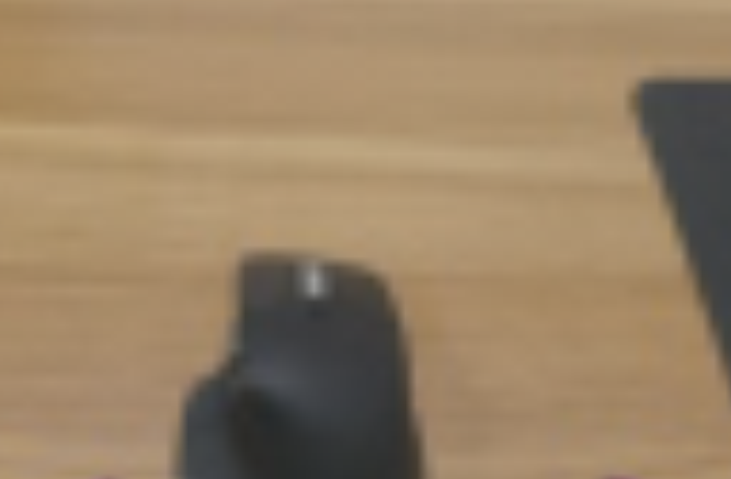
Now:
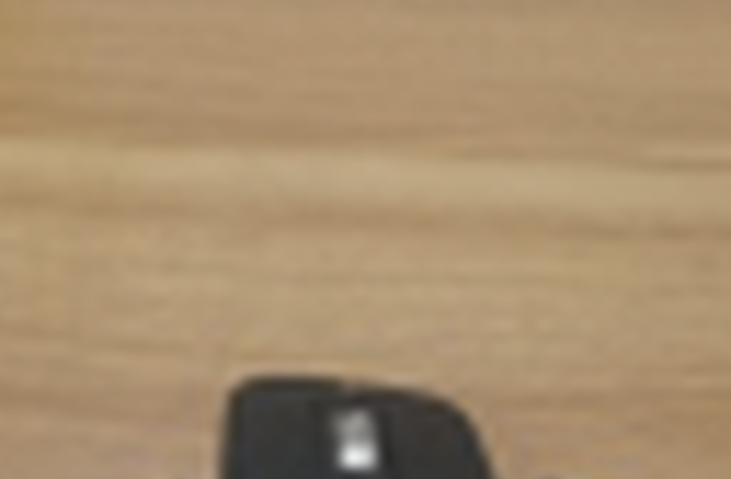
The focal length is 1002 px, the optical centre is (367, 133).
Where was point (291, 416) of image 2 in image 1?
[275, 270]
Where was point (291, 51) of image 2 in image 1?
[273, 72]
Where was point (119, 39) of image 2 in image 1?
[155, 64]
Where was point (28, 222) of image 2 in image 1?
[101, 176]
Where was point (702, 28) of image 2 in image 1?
[558, 59]
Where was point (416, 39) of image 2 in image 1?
[358, 66]
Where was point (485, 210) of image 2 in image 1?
[399, 171]
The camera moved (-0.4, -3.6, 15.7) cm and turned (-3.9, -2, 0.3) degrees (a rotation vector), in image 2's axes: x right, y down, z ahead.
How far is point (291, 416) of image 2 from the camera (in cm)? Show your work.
Same point in image 1: (275, 270)
Lens distortion: too large to triangulate
Depth: about 20.6 cm
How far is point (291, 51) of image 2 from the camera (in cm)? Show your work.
Same point in image 1: (273, 72)
Lens distortion: small
Without the rotation = (273, 72) rotated by (3.9, 2, -0.3) degrees = (307, 4)
Parallax in y = 4 - 51 = -47 px
Pixels from centre = 4 - 133 = -129 px
Depth = (focal length * move down - pixels from centre * move ahead) / parallax = (1002 * (-3.6) - (-129) * 15.7) / (-47) = (-3607.2 - (-2025.3)) / (-47) = -1581.9 / (-47) = 33.7 cm
